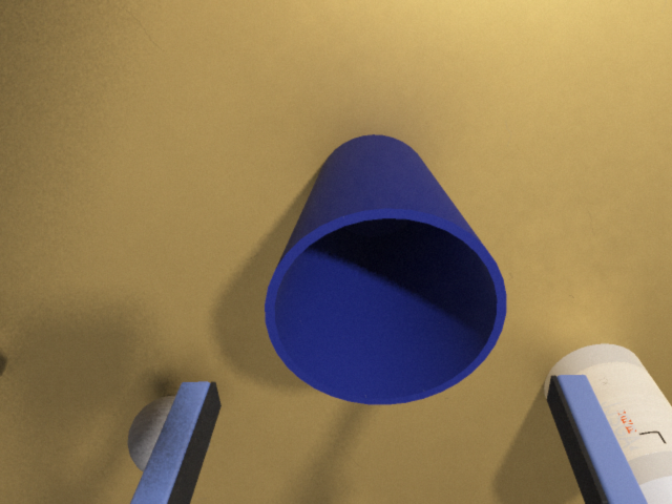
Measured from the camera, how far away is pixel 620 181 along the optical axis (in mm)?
246

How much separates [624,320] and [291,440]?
8.09 inches

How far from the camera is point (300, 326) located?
189 mm

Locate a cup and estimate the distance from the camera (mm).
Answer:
(383,281), 232 mm

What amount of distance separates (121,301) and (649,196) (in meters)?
0.265

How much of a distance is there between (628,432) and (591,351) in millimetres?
55

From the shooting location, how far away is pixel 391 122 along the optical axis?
23.5 centimetres

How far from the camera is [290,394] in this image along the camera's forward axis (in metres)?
0.317

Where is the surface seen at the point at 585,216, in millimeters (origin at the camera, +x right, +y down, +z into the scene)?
(120, -17, 256)

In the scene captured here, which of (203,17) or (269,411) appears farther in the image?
(269,411)

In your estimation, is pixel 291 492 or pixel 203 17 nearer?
pixel 203 17

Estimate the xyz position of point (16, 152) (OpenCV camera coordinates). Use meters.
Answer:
(-0.138, -0.043, 0.247)

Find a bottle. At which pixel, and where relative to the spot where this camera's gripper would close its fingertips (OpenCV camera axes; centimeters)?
(646,427), offset (13.1, 4.4, 9.5)

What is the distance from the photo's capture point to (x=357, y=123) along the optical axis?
23.6 cm

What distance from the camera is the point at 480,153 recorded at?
0.241 meters

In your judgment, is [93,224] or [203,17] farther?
[93,224]

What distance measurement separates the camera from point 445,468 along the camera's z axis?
348 mm

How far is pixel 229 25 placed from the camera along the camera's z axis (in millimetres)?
218

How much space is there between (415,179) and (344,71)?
71 millimetres
